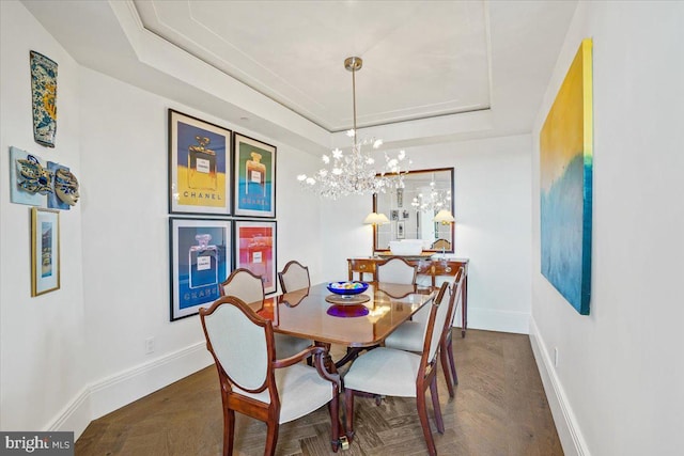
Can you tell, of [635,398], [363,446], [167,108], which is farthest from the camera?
[167,108]

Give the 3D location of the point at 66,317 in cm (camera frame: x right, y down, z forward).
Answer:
(-174, 57, 212)

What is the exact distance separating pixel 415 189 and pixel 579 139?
10.1 ft

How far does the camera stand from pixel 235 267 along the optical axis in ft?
11.8

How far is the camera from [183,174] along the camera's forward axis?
3.03m

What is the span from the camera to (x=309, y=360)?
9.33ft

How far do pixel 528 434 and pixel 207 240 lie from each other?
299cm

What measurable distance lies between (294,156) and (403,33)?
2.55m

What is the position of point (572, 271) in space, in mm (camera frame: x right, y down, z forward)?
(1159, 221, 1681)

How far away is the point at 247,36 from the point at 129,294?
2.17m

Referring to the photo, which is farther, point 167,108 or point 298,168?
point 298,168

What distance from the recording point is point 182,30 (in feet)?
7.75

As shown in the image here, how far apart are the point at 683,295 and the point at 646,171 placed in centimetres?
38

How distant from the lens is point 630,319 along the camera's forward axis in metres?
1.05

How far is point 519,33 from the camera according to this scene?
201cm

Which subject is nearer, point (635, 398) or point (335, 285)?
point (635, 398)

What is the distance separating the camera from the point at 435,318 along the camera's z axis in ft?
6.16

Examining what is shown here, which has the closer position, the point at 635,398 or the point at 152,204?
the point at 635,398

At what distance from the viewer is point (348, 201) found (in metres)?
5.09

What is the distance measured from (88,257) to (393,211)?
11.5 ft

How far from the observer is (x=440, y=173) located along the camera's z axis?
14.8ft

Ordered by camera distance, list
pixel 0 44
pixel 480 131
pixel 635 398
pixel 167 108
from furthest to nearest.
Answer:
pixel 480 131, pixel 167 108, pixel 0 44, pixel 635 398

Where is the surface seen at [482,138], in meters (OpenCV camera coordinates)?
(1.78, -1.14, 4.23)
